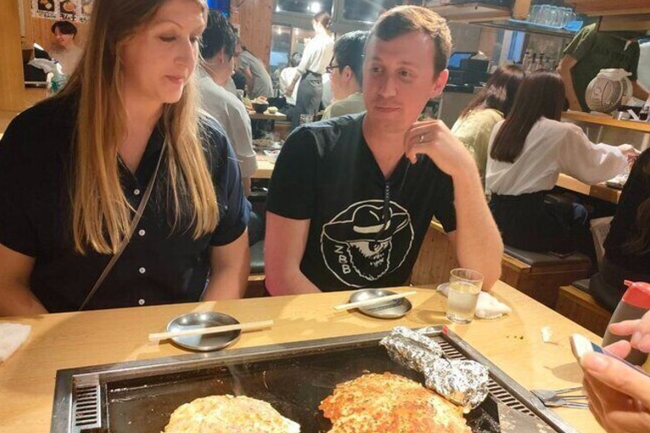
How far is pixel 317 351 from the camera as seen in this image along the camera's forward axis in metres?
1.10

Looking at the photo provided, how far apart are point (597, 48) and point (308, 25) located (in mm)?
6639

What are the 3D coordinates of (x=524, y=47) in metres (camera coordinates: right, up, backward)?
(3.45, 2.92, -8.50)

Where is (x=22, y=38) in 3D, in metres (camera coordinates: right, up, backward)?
(-3.15, 1.85, -4.99)

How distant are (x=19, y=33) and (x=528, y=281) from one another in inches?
200

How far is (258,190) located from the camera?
12.4ft

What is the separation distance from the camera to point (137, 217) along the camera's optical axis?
138 centimetres

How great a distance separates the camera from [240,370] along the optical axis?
103 centimetres

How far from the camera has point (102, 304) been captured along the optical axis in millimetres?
1439

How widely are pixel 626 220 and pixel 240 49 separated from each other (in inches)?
218

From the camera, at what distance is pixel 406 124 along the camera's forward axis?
173 centimetres

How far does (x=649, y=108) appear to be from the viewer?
12.4 ft

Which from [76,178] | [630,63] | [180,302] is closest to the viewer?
[76,178]

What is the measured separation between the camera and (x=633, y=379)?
699mm

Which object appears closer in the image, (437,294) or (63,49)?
(437,294)

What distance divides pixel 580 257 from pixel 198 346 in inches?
116

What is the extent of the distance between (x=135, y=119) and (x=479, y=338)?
3.80 ft

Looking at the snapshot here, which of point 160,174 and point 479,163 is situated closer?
point 160,174

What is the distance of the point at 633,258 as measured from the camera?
2428mm

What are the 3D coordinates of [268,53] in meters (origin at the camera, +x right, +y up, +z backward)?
(-1.10, 3.15, -9.39)

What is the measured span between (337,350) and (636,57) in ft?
15.0

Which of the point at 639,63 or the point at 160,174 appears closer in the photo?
the point at 160,174

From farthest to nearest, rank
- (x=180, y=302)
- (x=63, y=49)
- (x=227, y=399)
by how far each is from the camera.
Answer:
(x=63, y=49), (x=180, y=302), (x=227, y=399)
